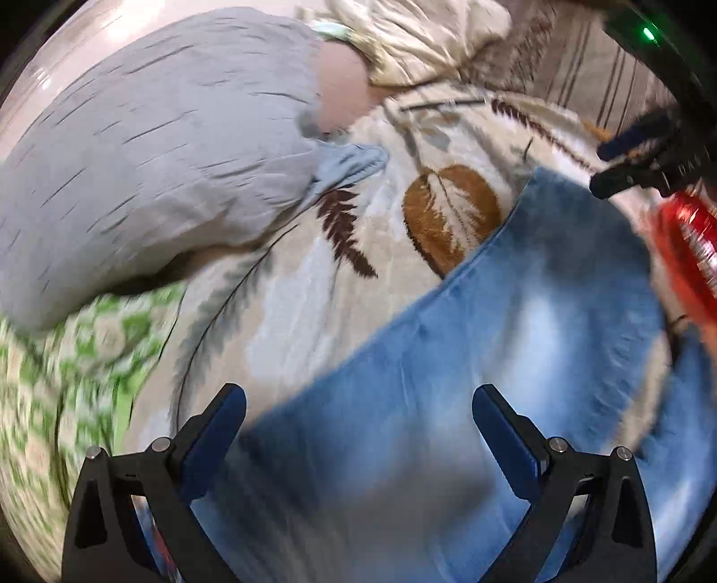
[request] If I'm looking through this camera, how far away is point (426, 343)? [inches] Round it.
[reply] 6
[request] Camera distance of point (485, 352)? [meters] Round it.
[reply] 0.15
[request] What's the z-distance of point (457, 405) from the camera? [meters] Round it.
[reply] 0.14
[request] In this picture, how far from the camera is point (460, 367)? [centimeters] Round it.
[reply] 15
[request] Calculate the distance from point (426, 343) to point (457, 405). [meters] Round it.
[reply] 0.04
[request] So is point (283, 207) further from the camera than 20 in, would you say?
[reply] no
